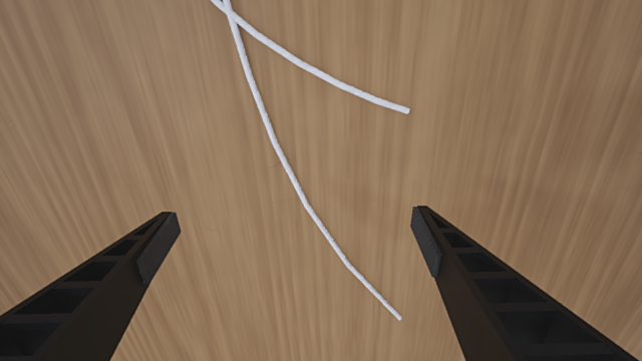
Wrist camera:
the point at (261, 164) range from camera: 20.3 cm
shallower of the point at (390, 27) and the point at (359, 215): the point at (390, 27)
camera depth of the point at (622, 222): 22.5 cm
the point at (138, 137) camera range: 19.4 cm
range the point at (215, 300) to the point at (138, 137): 14.1 cm
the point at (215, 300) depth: 25.9 cm
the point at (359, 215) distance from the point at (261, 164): 7.5 cm
